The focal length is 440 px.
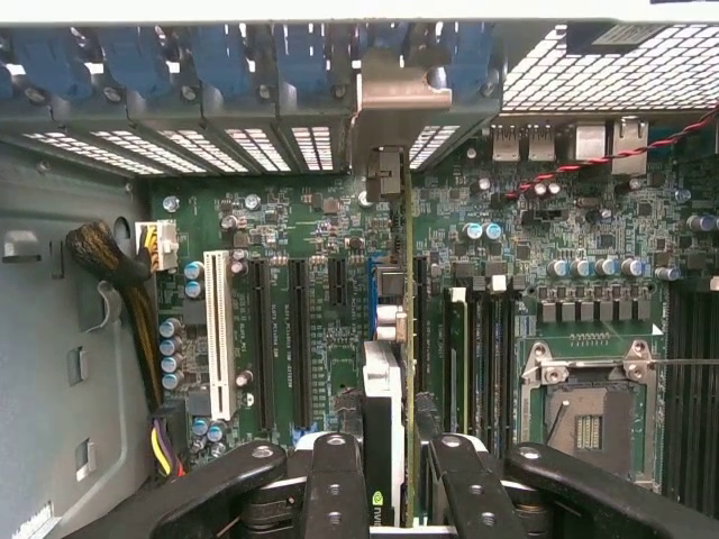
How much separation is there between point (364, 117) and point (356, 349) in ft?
0.474

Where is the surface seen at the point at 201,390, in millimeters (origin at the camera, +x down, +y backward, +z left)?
(61, -233, 83)

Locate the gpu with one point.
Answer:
[382,387]

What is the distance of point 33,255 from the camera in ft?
0.490

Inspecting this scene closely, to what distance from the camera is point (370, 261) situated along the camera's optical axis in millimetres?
231

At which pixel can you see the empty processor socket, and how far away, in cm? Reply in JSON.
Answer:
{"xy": [590, 410], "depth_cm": 24.0}

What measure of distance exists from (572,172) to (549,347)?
94mm

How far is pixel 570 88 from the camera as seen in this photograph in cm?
16.5

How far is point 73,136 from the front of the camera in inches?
5.36

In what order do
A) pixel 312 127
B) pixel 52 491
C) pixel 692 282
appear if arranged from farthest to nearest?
1. pixel 692 282
2. pixel 52 491
3. pixel 312 127

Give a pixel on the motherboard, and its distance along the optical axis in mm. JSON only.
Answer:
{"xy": [303, 225], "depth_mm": 230}

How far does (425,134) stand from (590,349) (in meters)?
0.165

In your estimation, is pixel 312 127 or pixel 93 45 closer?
pixel 93 45

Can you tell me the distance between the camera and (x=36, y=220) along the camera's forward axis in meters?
0.152

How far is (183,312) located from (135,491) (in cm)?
9.0

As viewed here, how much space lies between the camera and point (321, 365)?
0.775ft

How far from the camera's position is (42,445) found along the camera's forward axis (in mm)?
153

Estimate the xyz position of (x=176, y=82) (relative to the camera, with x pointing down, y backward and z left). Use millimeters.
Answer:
(-51, -117, 48)

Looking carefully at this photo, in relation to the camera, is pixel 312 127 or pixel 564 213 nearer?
pixel 312 127

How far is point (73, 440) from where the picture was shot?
6.70 inches
